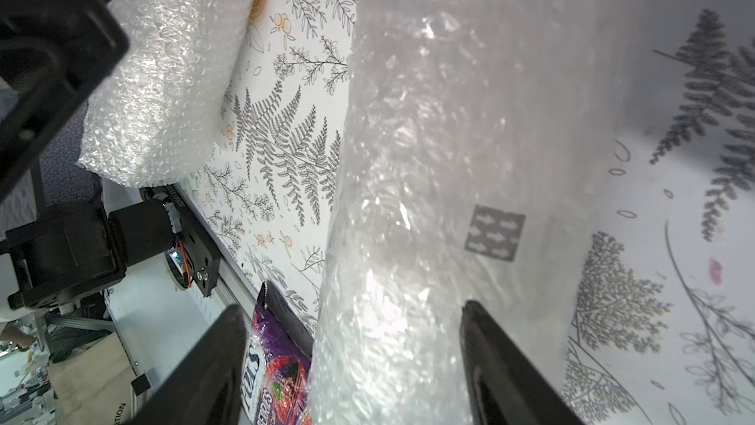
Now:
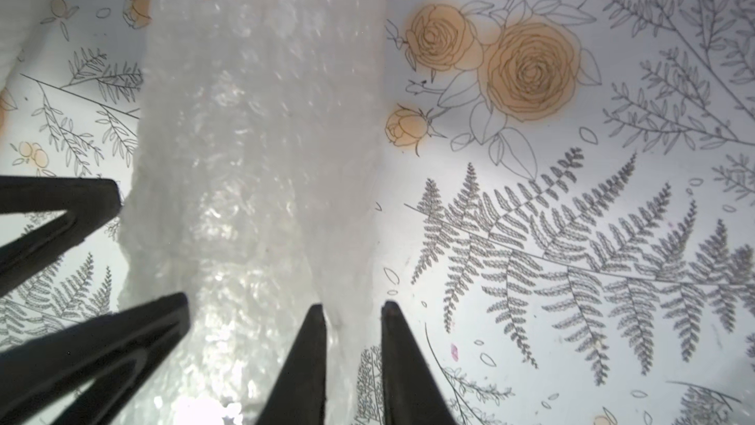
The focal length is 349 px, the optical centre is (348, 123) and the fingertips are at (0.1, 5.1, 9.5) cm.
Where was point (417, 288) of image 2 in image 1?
[659, 171]
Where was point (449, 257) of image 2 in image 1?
[728, 130]
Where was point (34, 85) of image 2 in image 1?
out of view
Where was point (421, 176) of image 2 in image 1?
[691, 6]
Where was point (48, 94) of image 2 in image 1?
out of view
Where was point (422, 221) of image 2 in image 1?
[684, 74]
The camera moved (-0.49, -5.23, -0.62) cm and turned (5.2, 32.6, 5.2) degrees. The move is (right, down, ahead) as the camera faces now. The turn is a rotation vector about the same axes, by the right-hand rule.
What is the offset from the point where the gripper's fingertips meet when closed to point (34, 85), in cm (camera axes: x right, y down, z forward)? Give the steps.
Match in image 1: out of view, so can't triangulate
Depth by eye ≈ 18.8 cm
Right of the camera ≈ -17.0 cm
Down from the camera ≈ -1.9 cm
Offset = (right, down, depth) - fingertips = (-17.0, -1.9, 18.8) - (0.1, 5.1, 9.5) = (-17.1, -7.0, 9.3) cm
Between the fingers? no
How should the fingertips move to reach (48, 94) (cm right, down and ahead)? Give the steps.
Match in image 1: out of view, so can't triangulate
Depth by eye ≈ 18.8 cm
Right of the camera ≈ -16.3 cm
Down from the camera ≈ -1.5 cm
Offset = (right, down, depth) - fingertips = (-16.3, -1.5, 18.8) - (0.1, 5.1, 9.5) = (-16.4, -6.6, 9.3) cm
Between the fingers? no
